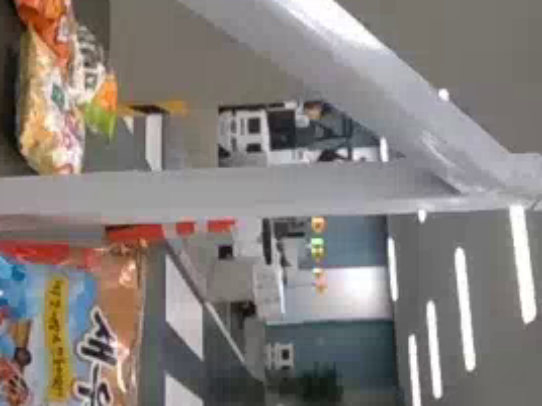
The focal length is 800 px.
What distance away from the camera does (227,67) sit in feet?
7.582

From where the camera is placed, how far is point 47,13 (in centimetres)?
119.2

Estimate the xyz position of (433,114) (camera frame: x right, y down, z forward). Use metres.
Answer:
(0.045, -0.025, 0.231)

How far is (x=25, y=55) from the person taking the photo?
1161 millimetres

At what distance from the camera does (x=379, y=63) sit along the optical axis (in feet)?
0.680

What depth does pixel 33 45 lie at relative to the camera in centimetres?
116.8

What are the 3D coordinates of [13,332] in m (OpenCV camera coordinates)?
(-0.081, 0.041, 0.244)

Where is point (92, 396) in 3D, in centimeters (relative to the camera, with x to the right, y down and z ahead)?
(-5.9, 6.4, 25.4)

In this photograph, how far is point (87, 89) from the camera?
4.609 ft

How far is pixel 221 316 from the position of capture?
7.323m

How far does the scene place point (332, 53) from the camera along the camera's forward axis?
190mm

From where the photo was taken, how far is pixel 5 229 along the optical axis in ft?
0.939

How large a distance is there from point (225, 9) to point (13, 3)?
1088mm
